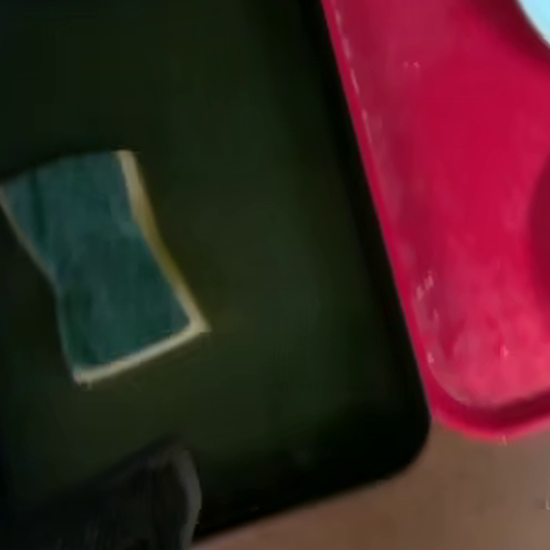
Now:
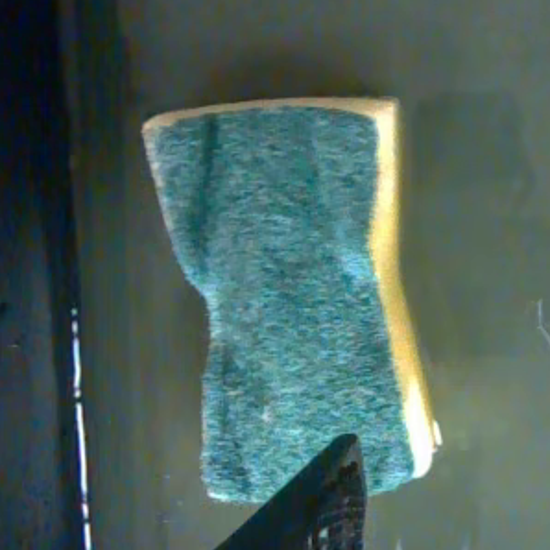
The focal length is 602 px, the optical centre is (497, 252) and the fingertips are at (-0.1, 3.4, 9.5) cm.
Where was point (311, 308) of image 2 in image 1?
[109, 252]
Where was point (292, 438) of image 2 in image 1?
[111, 316]
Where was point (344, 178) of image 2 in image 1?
[109, 185]
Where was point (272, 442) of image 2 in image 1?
[101, 324]
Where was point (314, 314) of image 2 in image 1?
[111, 255]
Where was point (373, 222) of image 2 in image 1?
[131, 203]
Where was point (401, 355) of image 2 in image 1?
[168, 272]
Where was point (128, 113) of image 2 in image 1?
out of view
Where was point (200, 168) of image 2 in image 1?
[32, 196]
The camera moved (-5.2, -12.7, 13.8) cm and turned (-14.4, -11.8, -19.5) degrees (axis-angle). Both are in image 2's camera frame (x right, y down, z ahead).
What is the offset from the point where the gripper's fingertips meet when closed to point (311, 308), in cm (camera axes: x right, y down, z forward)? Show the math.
In image 1: (109, 252)
Lens distortion: small
Corrected for the turn = (109, 252) rotated by (14.4, 11.8, 19.5) degrees = (294, 2)
Shift in y = 2 − 308 = -306 px
Pixels from centre = 2 − 252 = -250 px
Depth = (focal length × move down − pixels from centre × move ahead) / shift = (602 × (-12.7) − (-250) × 13.8) / (-306) = (-7645.4 − (-3450)) / (-306) = -4195.4 / (-306) = 13.7 cm
Right of the camera = (x − centre x) × depth / focal length = (311 − 497) × 13.7 / 602 = -4.2 cm
Down from the camera = (y − centre y) × depth / focal length = (308 − 252) × 13.7 / 602 = 1.3 cm
From the fingertips = (right, down, depth) − fingertips = (-4.2, 1.3, 13.7) − (-0.1, 3.4, 9.5) = (-4.1, -2.1, 4.2) cm
Between the fingers? no
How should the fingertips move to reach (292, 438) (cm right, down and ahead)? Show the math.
In image 1: (111, 316)
Lens distortion: small
Corrected for the turn = (111, 316) rotated by (14.4, 11.8, 19.5) degrees = (283, 64)
Shift in y = 64 − 438 = -374 px
Pixels from centre = 64 − 252 = -188 px
Depth = (focal length × move down − pixels from centre × move ahead) / shift = (602 × (-12.7) − (-188) × 13.8) / (-374) = (-7645.4 − (-2594.4)) / (-374) = -5051 / (-374) = 13.5 cm
Right of the camera = (x − centre x) × depth / focal length = (292 − 497) × 13.5 / 602 = -4.6 cm
Down from the camera = (y − centre y) × depth / focal length = (438 − 252) × 13.5 / 602 = 4.2 cm
From the fingertips = (right, down, depth) − fingertips = (-4.6, 4.2, 13.5) − (-0.1, 3.4, 9.5) = (-4.5, 0.8, 4.0) cm
Between the fingers? no
